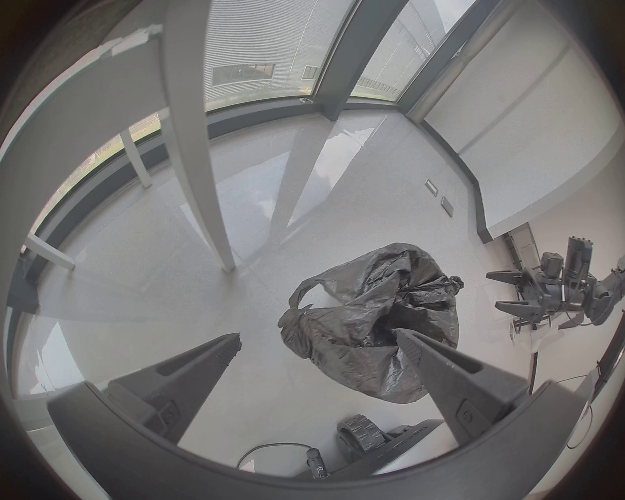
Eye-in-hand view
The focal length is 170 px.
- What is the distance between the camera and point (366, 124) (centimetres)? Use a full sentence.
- Point (366, 124) sits 94.2cm from the camera.
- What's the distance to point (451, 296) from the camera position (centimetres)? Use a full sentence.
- Point (451, 296) has a depth from the camera of 23.7cm.
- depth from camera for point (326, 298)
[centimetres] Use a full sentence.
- Point (326, 298) has a depth from the camera of 43.5cm.
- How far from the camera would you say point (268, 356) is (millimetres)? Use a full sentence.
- Relative to the camera, point (268, 356) sits at a depth of 327mm.
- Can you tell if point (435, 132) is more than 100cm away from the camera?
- yep
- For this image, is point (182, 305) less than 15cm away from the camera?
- nope
